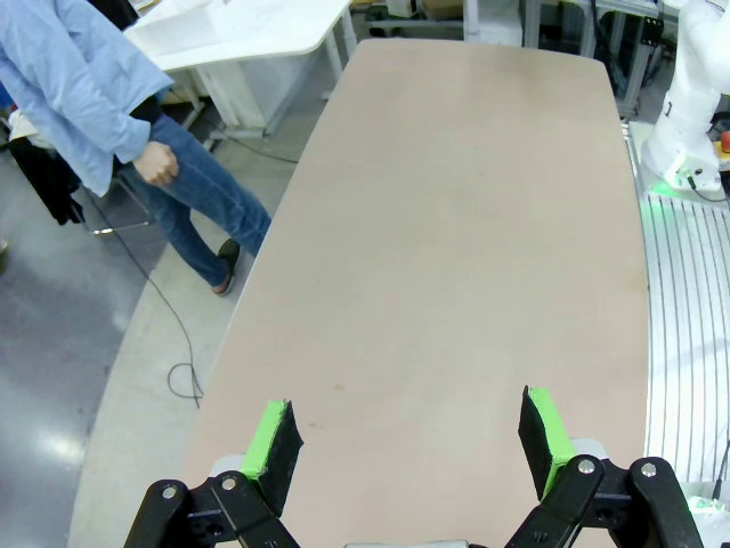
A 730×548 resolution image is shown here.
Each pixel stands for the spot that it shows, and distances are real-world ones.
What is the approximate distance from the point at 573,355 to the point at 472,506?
23.2 cm

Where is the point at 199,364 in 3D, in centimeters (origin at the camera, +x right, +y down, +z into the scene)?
(-70.2, 35.3, 163.0)

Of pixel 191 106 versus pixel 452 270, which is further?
pixel 191 106

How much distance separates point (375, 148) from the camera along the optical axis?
0.73 m

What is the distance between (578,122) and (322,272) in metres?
0.56

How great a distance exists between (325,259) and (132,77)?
69.3 centimetres

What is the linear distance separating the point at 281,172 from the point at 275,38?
1080mm

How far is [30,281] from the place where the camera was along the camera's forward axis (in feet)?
6.90

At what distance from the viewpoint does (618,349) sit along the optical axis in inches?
19.00

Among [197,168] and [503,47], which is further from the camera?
[197,168]

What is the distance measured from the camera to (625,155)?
2.078 ft

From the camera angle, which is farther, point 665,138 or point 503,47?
point 503,47

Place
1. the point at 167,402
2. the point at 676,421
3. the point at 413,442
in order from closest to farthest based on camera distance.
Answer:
the point at 413,442
the point at 676,421
the point at 167,402

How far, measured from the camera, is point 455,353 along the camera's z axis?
0.53 metres

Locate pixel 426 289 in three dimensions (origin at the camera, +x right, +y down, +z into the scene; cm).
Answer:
(8.5, 1.2, 57.7)

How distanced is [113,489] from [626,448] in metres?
1.84

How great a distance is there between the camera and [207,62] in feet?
3.55

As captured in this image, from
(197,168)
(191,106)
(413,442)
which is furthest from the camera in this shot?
(191,106)

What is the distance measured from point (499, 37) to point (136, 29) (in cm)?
163.6

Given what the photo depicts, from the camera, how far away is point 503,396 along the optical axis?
48.7cm

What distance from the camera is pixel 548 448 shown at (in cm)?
9.5

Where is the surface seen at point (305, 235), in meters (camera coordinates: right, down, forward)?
(-0.097, -0.073, 0.661)

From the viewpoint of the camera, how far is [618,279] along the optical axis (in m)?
0.53
